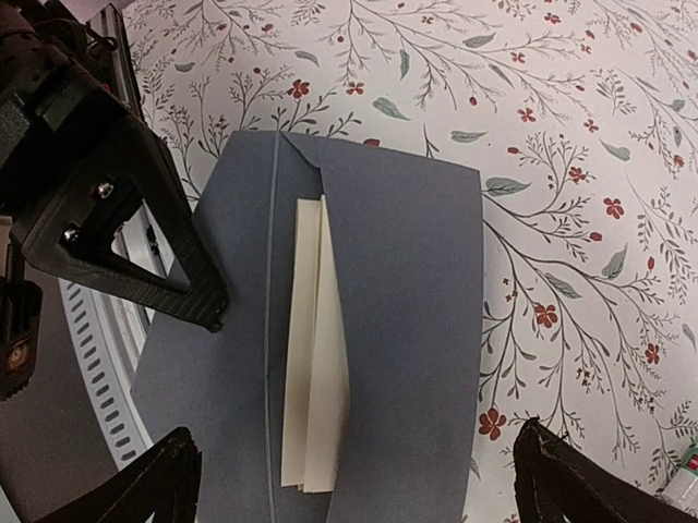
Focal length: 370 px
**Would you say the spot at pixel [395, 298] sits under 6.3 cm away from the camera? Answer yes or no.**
No

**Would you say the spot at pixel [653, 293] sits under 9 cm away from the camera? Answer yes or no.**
No

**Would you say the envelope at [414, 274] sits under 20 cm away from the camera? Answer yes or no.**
Yes

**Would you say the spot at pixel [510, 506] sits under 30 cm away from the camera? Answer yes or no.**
Yes

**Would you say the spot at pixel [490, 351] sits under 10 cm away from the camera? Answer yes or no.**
No

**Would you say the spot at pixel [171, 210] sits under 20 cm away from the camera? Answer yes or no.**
Yes

